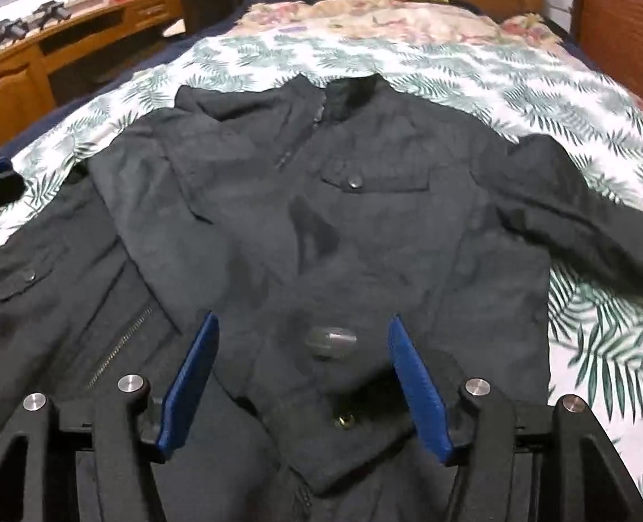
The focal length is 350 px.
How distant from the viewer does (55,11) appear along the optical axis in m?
0.877

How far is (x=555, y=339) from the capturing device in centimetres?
21.0

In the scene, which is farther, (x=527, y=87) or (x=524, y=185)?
(x=527, y=87)

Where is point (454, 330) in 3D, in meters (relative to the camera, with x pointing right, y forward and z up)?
(0.085, 0.208, -0.045)

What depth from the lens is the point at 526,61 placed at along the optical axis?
2.078ft

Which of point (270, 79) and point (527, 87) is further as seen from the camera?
point (270, 79)

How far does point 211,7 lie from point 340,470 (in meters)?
1.589

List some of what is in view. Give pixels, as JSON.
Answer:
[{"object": "wooden desk", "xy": [2, 78]}]

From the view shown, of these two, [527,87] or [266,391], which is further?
[527,87]

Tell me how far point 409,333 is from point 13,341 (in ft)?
0.899

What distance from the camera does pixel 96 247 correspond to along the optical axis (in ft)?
0.891

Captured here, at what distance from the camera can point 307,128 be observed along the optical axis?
42.6 cm

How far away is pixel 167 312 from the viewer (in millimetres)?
217

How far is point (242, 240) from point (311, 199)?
85mm

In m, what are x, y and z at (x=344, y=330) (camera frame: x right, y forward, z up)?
(0.013, 0.197, -0.040)

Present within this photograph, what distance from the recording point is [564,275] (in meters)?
0.246

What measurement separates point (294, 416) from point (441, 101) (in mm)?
511

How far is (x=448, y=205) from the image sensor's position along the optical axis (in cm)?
29.3
